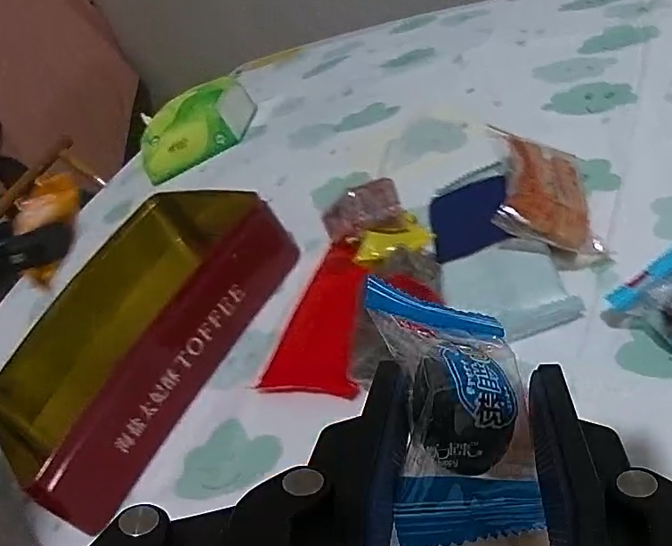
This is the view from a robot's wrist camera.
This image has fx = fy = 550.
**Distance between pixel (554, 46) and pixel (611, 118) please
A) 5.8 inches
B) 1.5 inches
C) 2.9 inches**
A

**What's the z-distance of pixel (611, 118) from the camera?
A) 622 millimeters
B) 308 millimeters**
B

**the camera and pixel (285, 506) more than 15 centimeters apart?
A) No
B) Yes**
A

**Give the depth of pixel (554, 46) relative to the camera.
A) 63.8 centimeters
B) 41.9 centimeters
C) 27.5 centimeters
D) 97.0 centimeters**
B

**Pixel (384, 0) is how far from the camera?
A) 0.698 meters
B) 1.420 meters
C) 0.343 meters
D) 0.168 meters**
B

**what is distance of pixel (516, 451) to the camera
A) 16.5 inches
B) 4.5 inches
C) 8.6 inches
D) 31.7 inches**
B

